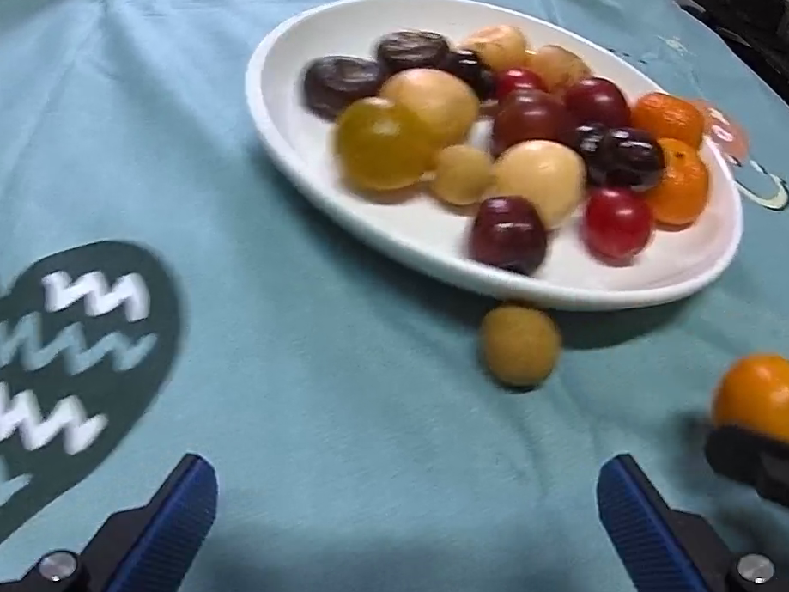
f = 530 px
Ignore everything else; how wide is the tan round fruit seen at x=522, y=344? (in cm) Reply in plain English.
Around 2.6 centimetres, I'd say.
Who's farther from the camera here, the tan round fruit seen at x=522, y=344 or the white plate? Reply in plain English.
The white plate, I'd say.
